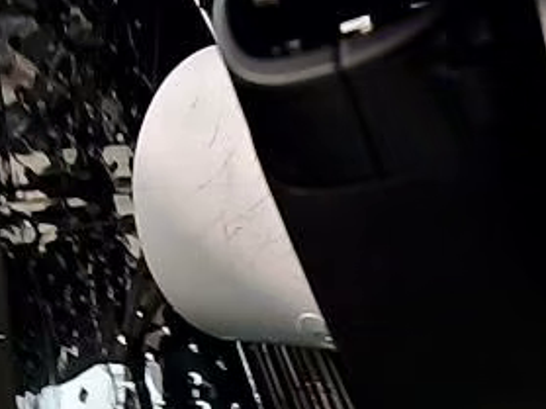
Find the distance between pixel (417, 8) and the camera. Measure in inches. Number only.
1.9

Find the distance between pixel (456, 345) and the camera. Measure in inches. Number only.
2.3

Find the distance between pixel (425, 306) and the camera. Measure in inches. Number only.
2.3

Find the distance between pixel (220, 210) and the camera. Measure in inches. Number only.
4.9

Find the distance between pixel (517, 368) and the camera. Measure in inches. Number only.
2.3

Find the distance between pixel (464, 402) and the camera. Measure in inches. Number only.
2.5

